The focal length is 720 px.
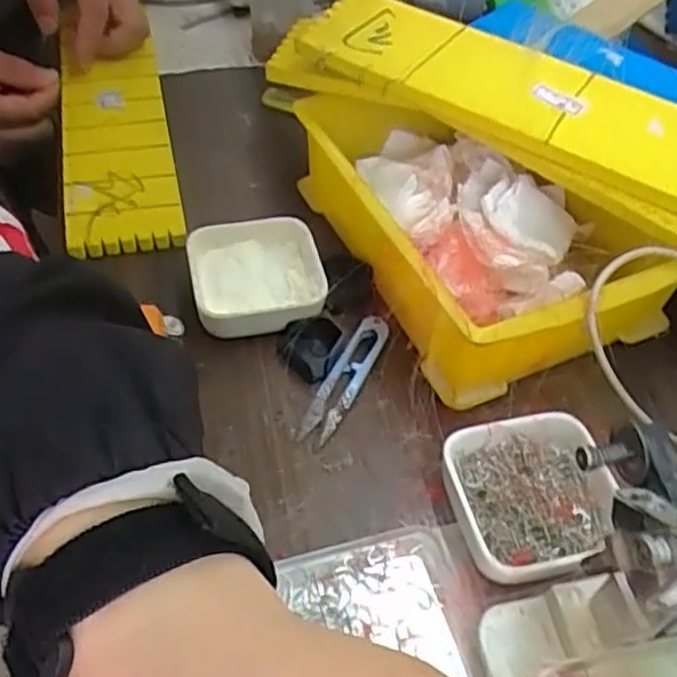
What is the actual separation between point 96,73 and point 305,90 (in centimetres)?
22.9

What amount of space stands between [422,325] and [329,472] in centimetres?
9.7

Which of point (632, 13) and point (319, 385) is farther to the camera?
point (632, 13)

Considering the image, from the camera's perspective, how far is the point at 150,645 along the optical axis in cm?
17.1

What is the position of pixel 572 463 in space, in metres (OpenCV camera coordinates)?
(0.126, 0.068, 0.390)

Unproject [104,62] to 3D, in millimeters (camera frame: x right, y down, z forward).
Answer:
(-213, -251, 657)

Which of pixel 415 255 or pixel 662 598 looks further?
pixel 415 255

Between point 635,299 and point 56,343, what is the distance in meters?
0.311

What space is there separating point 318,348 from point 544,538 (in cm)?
17.5

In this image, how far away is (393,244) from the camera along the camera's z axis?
1.371 ft

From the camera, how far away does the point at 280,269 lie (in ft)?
1.612

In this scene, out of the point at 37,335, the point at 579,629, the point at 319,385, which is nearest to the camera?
the point at 37,335

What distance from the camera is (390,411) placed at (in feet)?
1.416

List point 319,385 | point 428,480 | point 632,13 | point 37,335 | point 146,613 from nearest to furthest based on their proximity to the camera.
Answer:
point 146,613
point 37,335
point 428,480
point 319,385
point 632,13

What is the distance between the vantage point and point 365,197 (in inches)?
17.37

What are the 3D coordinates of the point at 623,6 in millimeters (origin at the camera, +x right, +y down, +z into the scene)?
(227, -265, 576)

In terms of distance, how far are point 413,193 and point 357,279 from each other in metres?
0.065

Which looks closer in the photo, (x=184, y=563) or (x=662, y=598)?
(x=184, y=563)

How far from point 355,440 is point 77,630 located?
255 millimetres

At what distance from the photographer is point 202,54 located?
2.385ft

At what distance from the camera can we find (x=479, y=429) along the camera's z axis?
0.392 meters

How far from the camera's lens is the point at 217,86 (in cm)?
67.3

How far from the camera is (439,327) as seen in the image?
39.7 centimetres
